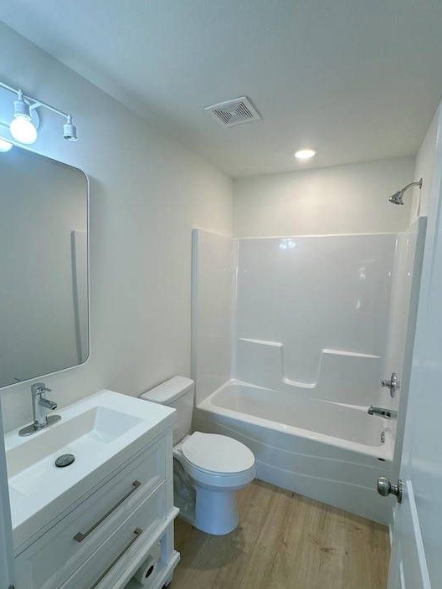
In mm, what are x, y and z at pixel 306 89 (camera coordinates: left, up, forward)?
(-429, 1020, 1575)

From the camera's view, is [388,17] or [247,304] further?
[247,304]

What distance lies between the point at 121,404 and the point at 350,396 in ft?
6.54

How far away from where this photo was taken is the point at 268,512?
77.6 inches

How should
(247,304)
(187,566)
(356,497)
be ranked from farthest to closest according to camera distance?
(247,304)
(356,497)
(187,566)

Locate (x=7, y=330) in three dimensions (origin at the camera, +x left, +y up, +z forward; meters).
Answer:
(0.86, -0.15, 1.21)

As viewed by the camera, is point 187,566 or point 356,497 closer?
point 187,566

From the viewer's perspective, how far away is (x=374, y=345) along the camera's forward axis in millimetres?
2537

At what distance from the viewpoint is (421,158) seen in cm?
215

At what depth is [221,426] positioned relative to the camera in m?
2.38

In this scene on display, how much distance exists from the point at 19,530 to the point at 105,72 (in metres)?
1.80

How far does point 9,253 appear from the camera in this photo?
1222mm

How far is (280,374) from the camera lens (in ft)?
9.48

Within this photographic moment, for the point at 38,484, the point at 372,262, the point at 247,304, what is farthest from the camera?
the point at 247,304

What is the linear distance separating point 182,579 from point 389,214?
282cm

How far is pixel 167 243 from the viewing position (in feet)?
6.92

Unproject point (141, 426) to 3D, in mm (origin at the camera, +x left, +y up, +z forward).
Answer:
(343, -575, 1292)

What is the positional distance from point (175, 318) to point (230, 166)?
4.60 feet

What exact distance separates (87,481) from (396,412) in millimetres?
1876

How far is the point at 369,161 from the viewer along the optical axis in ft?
8.35

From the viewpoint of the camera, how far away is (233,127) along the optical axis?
1966mm

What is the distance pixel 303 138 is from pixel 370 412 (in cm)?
195

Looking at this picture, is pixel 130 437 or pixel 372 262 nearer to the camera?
pixel 130 437
